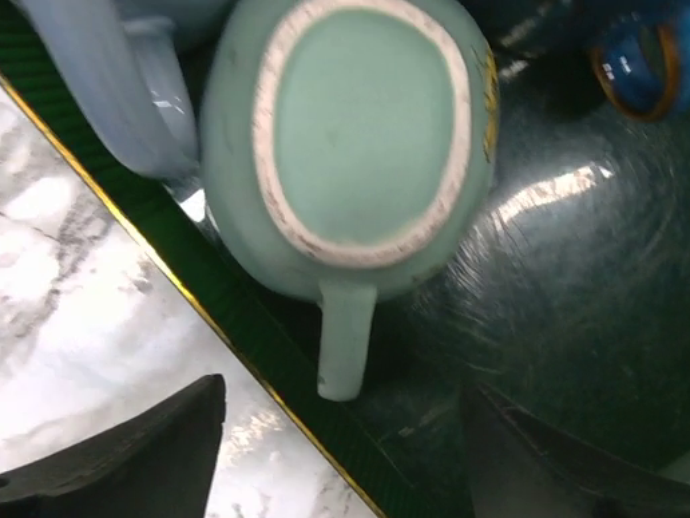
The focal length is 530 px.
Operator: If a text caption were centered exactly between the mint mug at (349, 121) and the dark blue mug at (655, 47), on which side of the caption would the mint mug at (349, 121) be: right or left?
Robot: left
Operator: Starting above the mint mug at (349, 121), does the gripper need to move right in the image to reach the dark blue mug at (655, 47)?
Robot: yes
